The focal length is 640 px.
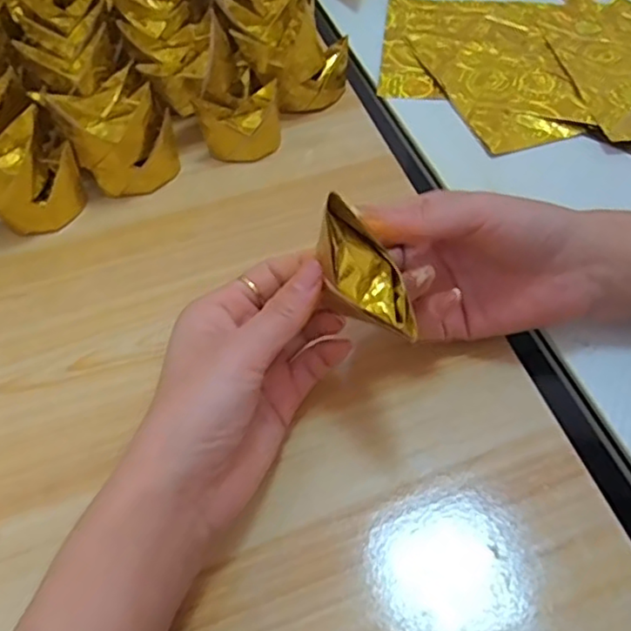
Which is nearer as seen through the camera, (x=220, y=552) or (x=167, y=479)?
(x=167, y=479)

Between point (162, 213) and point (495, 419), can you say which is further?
point (162, 213)

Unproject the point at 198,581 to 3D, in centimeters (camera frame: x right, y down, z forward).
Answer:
(-4.7, 10.9, 27.9)

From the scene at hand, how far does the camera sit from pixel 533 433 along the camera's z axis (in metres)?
0.30

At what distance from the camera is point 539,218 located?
0.28 m

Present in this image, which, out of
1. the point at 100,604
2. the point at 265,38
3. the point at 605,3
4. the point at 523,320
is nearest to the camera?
the point at 100,604

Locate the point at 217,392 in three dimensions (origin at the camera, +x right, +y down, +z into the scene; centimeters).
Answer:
(-3.6, 2.8, 24.6)

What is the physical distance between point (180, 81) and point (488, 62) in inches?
8.73

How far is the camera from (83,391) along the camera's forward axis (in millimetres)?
339

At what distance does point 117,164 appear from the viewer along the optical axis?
395 mm

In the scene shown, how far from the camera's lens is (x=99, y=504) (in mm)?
235

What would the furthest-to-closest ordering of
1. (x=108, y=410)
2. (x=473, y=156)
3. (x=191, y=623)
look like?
(x=473, y=156) → (x=108, y=410) → (x=191, y=623)

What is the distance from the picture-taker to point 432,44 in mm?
471

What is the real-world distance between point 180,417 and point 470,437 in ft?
0.46

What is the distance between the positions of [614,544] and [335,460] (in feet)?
0.41

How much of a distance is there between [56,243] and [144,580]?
0.24 m

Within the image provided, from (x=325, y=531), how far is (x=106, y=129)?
0.27 meters

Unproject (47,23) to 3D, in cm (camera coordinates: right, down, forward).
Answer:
(-18.9, -20.8, 45.5)

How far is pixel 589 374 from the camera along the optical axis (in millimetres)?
306

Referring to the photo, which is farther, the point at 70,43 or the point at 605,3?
the point at 605,3

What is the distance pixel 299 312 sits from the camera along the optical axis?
0.27 meters

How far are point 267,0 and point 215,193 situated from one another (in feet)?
0.56

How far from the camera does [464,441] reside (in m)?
0.30
